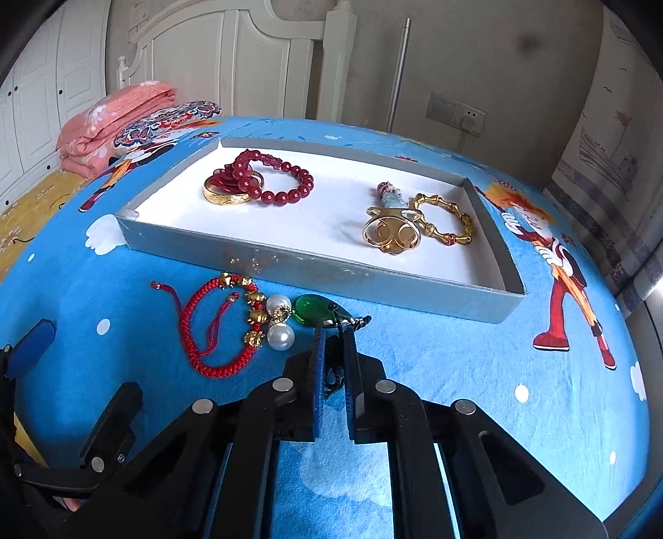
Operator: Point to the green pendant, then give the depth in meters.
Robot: column 311, row 309, 0.137m
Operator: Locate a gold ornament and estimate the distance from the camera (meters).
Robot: column 391, row 236, 0.180m
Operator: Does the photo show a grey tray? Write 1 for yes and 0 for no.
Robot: 1
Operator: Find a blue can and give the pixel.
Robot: No blue can visible.
